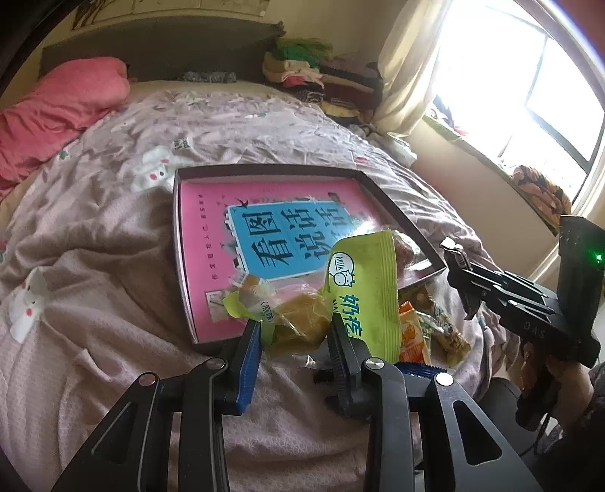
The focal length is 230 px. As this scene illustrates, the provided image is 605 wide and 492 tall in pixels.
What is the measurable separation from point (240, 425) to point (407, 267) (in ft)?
0.78

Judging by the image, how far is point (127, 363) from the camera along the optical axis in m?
0.12

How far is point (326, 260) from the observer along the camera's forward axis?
0.837ft

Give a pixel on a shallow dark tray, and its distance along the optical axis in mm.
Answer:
[265, 168], 313 mm

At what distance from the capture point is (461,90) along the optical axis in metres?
1.36

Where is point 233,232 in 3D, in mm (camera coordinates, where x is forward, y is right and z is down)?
(247, -70, -29)

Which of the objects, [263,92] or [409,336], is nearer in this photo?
[409,336]

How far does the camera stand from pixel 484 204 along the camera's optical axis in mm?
1221

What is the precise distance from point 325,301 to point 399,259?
187 millimetres

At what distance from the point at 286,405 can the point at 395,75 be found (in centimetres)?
208.4

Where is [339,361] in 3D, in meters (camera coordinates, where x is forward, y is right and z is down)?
(0.085, 0.016, 0.040)

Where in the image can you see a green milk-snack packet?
(363,281)

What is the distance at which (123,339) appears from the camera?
0.406 feet

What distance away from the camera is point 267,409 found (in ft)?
0.46

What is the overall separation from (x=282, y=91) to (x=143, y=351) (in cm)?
180.4

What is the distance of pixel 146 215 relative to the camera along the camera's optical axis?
208 mm

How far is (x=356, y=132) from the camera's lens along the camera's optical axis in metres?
1.46

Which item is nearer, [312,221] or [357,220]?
[312,221]

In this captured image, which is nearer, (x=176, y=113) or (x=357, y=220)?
(x=357, y=220)
